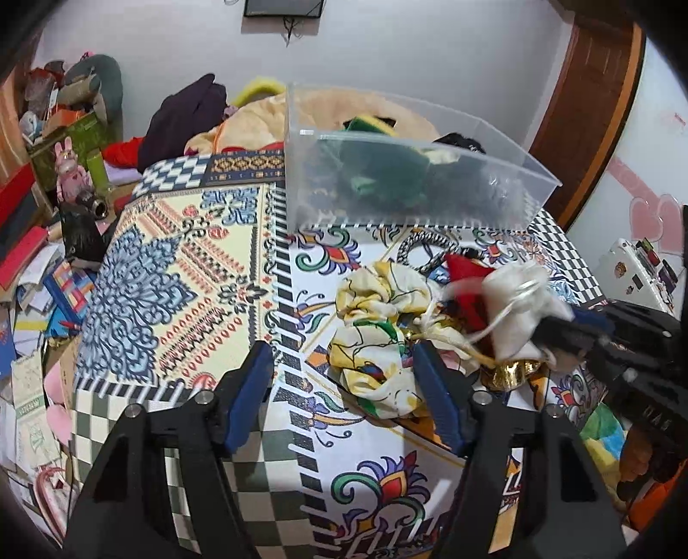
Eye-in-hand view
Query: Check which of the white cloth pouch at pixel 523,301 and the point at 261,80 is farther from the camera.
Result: the point at 261,80
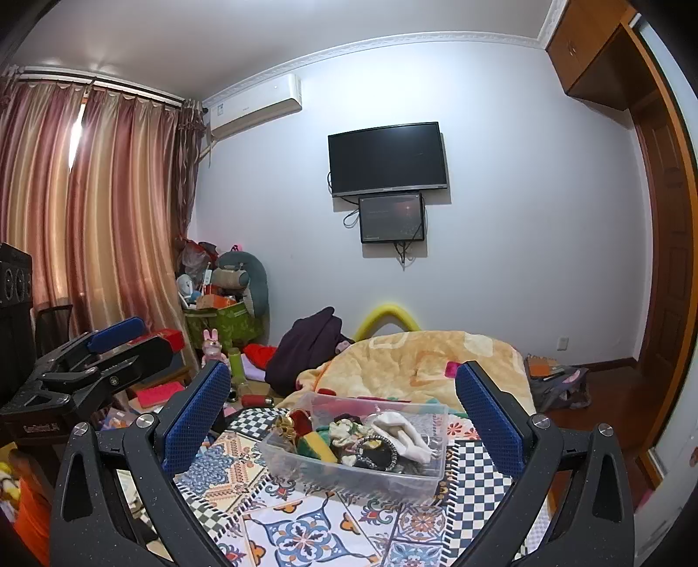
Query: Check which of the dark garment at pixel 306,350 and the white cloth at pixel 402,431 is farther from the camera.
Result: the dark garment
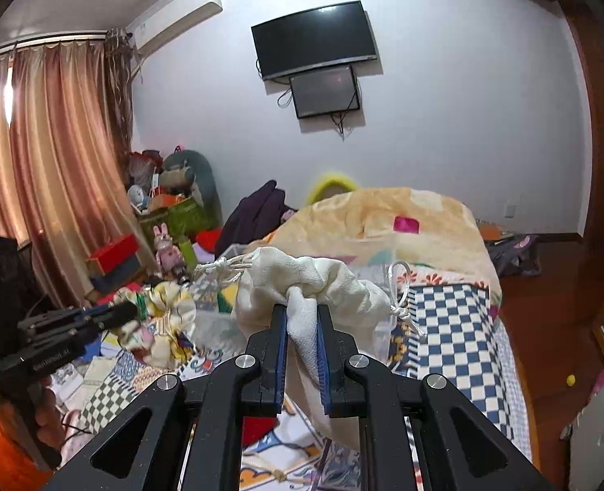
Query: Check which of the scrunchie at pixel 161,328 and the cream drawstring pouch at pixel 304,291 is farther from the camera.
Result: the scrunchie
